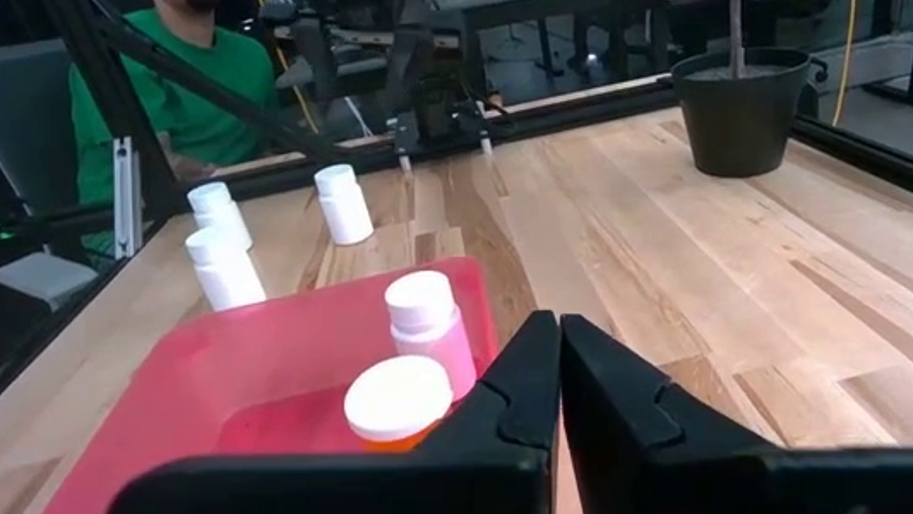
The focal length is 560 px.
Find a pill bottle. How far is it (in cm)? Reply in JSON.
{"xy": [343, 208], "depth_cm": 54.5}
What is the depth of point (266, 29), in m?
0.49
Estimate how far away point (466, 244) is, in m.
0.51
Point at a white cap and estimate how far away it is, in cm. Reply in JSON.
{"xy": [401, 393], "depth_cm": 23.9}
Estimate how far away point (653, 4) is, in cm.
286.2
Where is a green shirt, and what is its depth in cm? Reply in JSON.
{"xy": [214, 139], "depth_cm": 134.8}
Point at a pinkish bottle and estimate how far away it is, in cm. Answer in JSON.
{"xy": [423, 310], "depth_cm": 30.0}
